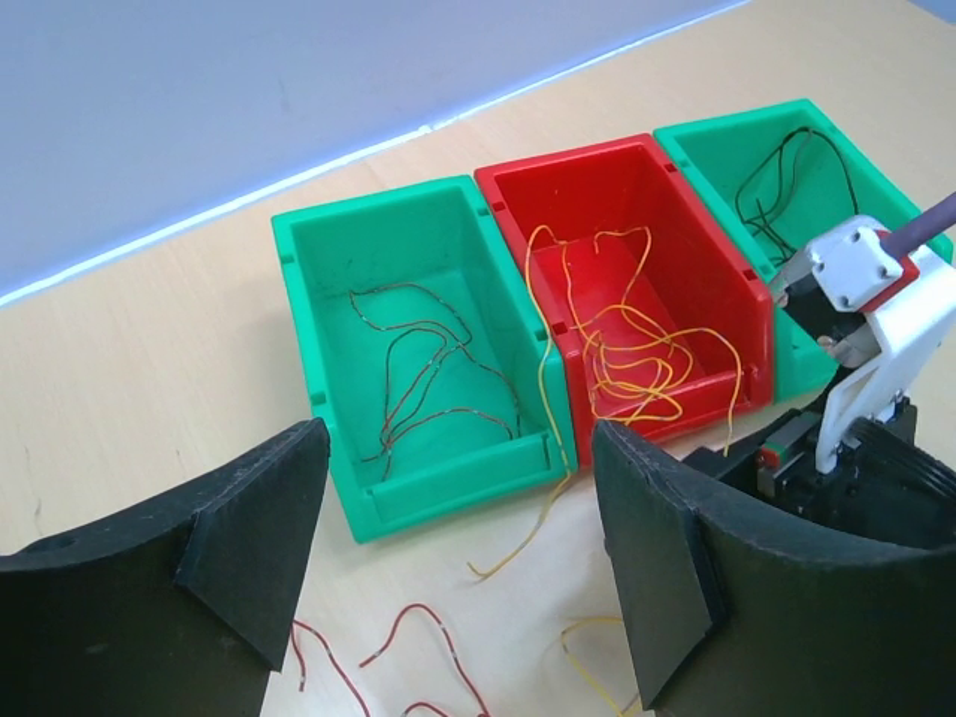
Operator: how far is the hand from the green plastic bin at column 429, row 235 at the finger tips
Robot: 9.8 in
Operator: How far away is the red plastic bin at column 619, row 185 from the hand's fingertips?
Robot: 10.8 in
